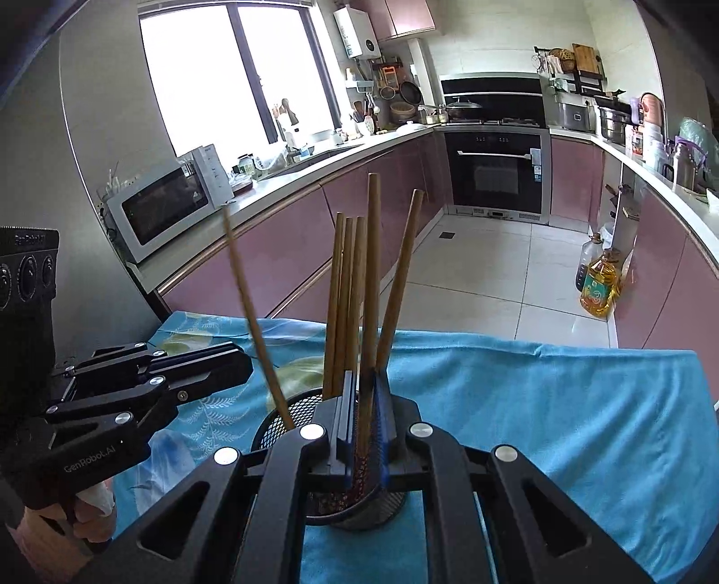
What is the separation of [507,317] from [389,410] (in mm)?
1349

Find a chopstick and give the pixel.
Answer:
(372,270)

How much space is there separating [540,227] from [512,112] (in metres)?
1.01

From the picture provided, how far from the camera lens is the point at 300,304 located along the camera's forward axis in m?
1.04

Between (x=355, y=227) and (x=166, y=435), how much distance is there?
14.14 inches

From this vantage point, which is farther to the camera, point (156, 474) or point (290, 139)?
point (290, 139)

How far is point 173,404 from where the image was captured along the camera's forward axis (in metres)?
0.10

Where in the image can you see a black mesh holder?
(276, 422)

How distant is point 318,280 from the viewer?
109.4 centimetres

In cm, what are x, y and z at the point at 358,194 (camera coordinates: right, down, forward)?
(-1.0, -54.7, 122.0)

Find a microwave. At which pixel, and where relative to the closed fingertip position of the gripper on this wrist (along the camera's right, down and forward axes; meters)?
(166, 205), offset (-0.631, -0.380, 0.555)

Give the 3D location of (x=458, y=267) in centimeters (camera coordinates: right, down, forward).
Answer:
(60.8, -26.9, 162.7)

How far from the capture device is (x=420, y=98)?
6.560ft

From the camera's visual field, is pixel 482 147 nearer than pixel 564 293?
No

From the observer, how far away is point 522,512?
42 mm

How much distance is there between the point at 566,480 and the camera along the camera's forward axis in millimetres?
145

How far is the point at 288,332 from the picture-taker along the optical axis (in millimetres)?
361

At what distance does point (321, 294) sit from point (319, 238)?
22.6 cm

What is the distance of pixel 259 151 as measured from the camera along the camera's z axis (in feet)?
4.28
